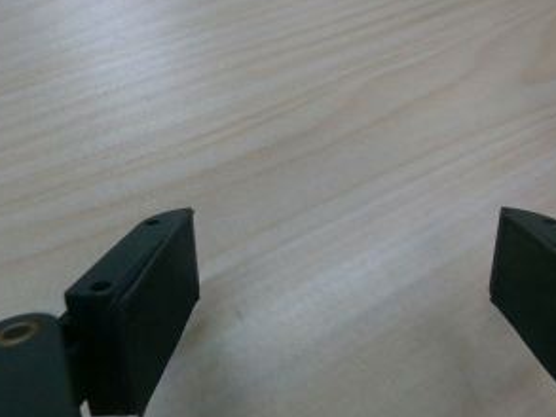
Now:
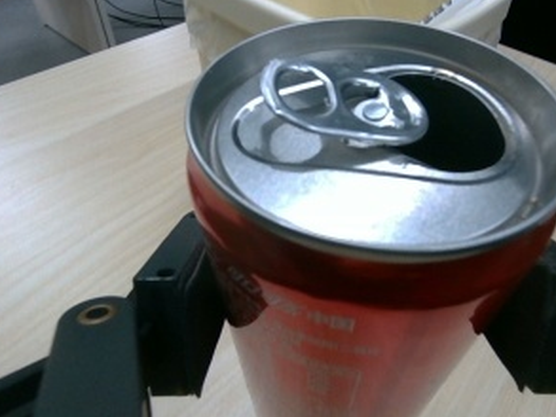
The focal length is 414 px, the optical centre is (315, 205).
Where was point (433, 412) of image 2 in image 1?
out of view
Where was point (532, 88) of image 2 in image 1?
out of view
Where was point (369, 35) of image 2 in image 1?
out of view
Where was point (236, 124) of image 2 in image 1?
out of view
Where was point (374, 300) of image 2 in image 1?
moved
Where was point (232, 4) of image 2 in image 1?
out of view
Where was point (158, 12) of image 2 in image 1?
out of view
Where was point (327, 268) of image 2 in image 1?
moved
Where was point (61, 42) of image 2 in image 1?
out of view
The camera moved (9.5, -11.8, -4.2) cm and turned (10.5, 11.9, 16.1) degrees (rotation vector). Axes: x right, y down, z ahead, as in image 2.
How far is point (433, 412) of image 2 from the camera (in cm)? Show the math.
In image 1: out of view, so can't triangulate
Depth by eye ~ 21.7 cm
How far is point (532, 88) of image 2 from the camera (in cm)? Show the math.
In image 1: out of view, so can't triangulate
Depth by eye ~ 7.8 cm
